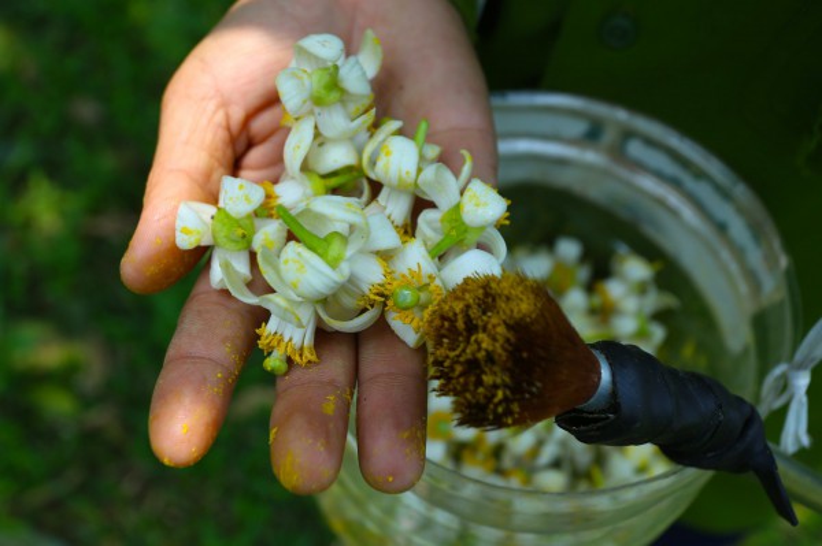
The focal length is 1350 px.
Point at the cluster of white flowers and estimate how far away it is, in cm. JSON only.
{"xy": [344, 218], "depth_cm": 34.5}
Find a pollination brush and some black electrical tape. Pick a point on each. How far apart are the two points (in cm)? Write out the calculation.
Pollination brush: pixel (584, 382), depth: about 29.8 cm
Black electrical tape: pixel (680, 420), depth: about 30.4 cm
Offset in the image plane: about 2.4 cm
Depth offset = 30.4 - 29.8 = 0.6 cm
Total distance = sqrt(offset in the image plane^2 + depth offset^2) = sqrt(2.4^2 + 0.6^2) = 2.5 cm
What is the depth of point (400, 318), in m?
0.34
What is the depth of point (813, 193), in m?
0.42
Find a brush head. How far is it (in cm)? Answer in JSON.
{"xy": [507, 353], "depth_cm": 30.1}
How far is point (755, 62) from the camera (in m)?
0.40
